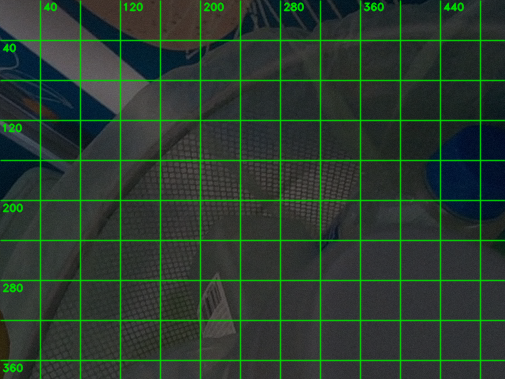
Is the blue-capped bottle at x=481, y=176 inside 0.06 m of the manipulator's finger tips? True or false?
false
